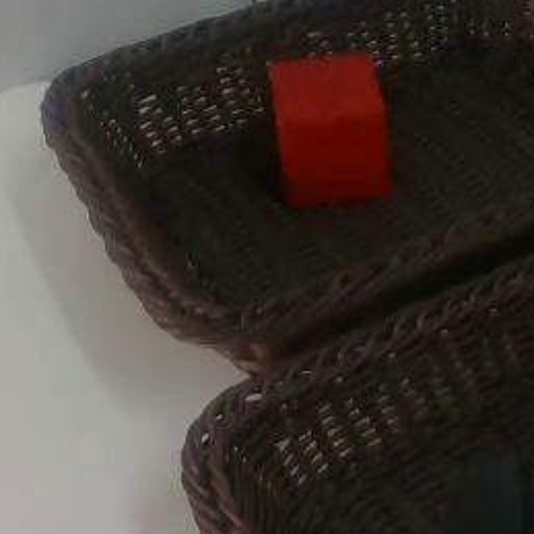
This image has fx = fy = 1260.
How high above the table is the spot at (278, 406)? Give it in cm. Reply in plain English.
It's 5.7 centimetres up.

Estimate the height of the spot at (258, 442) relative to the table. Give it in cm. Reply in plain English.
Its height is 4.8 centimetres.

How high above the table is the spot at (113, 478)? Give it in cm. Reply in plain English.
It's 0.0 centimetres up.

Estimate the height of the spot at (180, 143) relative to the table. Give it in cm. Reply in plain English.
Its height is 2.5 centimetres.

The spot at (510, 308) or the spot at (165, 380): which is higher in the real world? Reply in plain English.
It's the spot at (510, 308).

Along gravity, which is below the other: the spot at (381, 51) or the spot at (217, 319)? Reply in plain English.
It's the spot at (381, 51).

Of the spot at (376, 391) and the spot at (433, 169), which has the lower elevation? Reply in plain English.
It's the spot at (433, 169).

